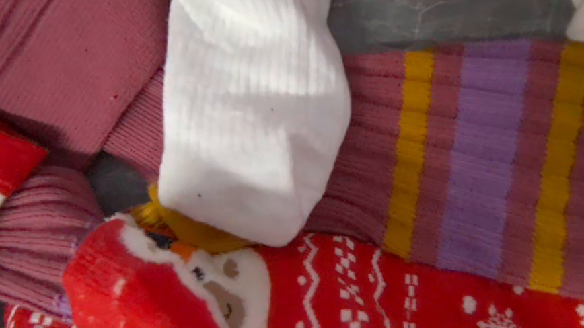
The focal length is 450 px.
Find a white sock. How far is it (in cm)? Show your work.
Position in the image: (258, 97)
Edges: (167, 58), (330, 34)
Size in the image = √((330 − 167)² + (58 − 34)²) = 165 px
Actual size ≈ 5.7 cm
Distance = focal length × actual size / size in the image = 450 × 5.7 / 165 = 15.5 cm
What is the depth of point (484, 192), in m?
0.16
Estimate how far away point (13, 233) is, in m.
0.18
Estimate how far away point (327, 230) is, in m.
0.17
